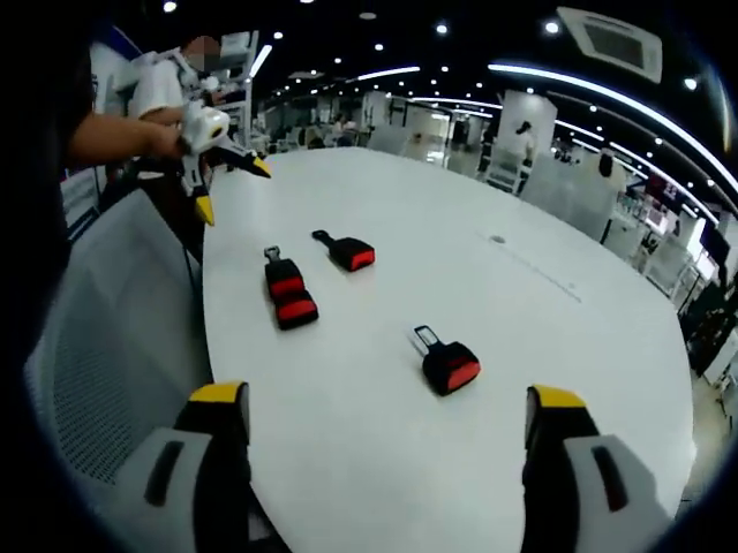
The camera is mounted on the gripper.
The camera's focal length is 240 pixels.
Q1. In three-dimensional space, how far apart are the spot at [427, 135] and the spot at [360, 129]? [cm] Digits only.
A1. 163.7

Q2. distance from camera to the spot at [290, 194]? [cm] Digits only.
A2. 70.0

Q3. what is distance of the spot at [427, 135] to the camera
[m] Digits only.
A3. 5.105

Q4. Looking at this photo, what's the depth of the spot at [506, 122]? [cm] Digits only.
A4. 390.1

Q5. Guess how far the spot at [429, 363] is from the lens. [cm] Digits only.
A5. 23.7

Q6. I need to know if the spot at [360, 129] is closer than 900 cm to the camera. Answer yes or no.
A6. Yes.

